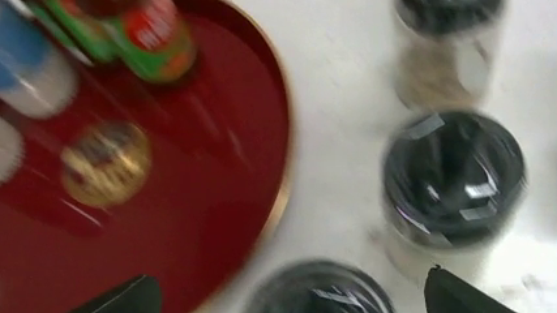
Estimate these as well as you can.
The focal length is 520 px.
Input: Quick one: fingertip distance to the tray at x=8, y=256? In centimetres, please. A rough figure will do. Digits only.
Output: 31
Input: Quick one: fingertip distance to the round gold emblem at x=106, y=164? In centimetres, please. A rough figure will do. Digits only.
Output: 28
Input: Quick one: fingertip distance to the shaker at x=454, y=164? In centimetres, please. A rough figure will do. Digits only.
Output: 11
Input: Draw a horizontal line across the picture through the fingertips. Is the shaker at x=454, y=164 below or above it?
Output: above
